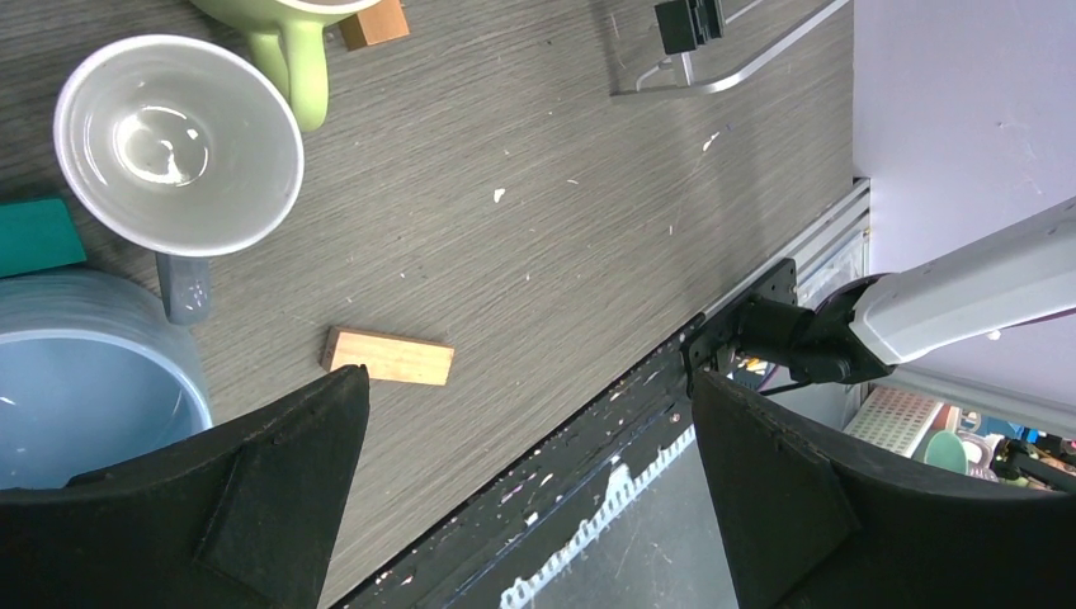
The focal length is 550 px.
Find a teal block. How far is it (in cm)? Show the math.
Location: (38, 237)
Endpoints: (31, 200), (43, 269)
Size in pixels = √((43 - 31)² + (269 - 200)²) = 70 px
Physical size ≈ 2.5 cm
Depth = focal length × physical size / size in pixels = 550 × 2.5 / 70 = 19.6 cm
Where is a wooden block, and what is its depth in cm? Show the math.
Location: (405, 360)
Endpoints: (326, 348), (449, 368)
Size in pixels = √((449 - 326)² + (368 - 348)²) = 125 px
Physical size ≈ 7.6 cm
Depth = focal length × physical size / size in pixels = 550 × 7.6 / 125 = 33.4 cm
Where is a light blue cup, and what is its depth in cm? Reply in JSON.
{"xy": [102, 383], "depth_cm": 23.8}
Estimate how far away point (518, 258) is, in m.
0.379
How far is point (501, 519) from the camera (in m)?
0.422
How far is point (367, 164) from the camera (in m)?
0.299
